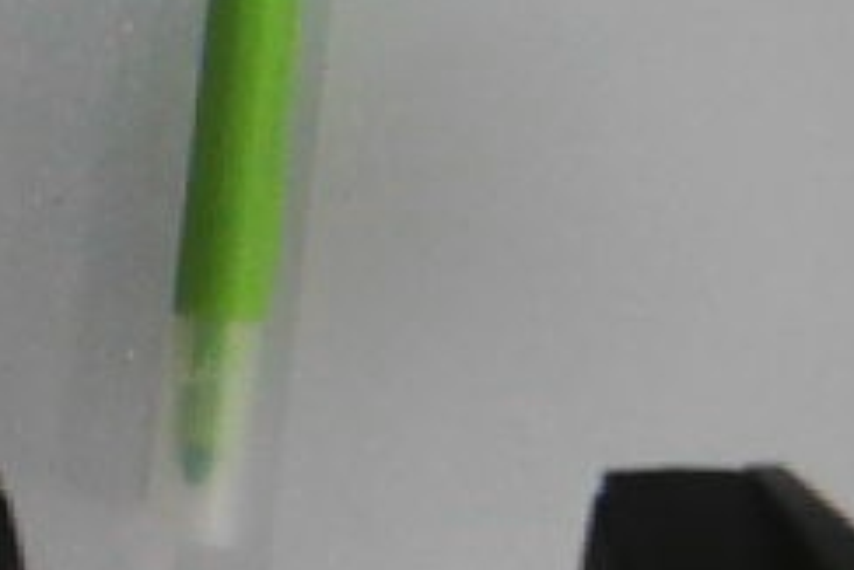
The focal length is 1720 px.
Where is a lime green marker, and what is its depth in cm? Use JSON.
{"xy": [239, 162], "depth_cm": 28.0}
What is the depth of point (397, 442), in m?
0.28
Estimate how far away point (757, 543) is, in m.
0.10
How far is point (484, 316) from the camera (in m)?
0.29
